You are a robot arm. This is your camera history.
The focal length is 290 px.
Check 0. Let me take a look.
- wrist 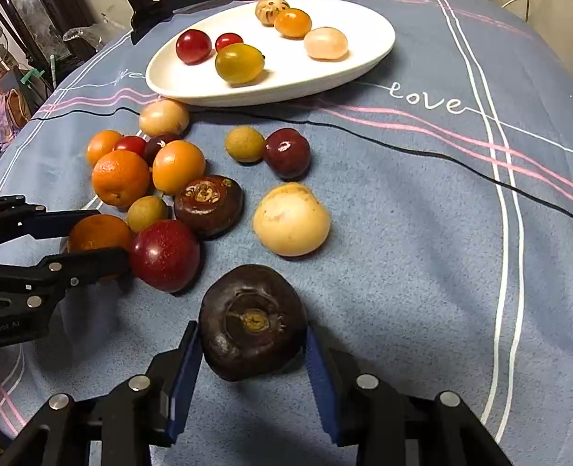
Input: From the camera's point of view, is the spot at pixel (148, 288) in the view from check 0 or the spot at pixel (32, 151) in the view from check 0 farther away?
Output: spot at pixel (32, 151) in the view from check 0
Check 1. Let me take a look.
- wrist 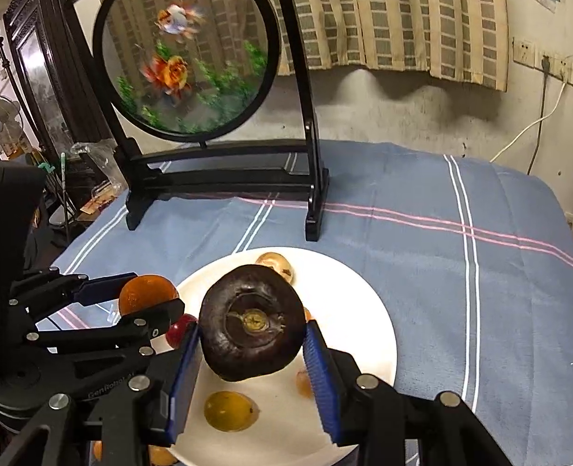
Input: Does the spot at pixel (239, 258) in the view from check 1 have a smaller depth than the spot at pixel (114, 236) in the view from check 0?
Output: no
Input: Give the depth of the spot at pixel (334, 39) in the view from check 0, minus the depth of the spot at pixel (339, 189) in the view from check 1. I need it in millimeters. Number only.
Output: -239
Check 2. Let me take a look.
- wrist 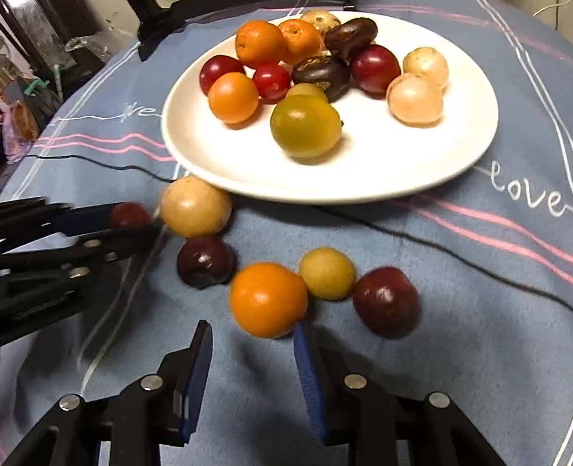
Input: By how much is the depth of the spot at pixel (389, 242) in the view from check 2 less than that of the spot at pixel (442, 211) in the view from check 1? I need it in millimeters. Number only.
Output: 219
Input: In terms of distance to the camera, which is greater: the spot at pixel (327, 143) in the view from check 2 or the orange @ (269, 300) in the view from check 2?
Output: spot at pixel (327, 143) in the view from check 2
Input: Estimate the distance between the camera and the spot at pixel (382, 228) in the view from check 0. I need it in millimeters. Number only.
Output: 151
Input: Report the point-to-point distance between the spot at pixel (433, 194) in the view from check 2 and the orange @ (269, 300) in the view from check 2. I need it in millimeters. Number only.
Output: 114
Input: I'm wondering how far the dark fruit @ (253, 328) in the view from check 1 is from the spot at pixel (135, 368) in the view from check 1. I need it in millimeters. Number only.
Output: 56
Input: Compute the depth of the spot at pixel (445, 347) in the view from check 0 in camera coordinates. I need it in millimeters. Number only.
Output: 116
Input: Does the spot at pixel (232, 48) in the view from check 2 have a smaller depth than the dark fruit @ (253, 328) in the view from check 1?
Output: no
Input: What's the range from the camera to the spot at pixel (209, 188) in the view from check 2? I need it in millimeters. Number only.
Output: 157
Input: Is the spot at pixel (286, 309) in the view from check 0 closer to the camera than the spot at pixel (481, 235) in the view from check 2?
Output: yes
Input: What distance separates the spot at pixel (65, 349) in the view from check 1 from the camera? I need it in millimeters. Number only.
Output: 94
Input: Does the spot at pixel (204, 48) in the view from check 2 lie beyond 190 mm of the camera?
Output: yes
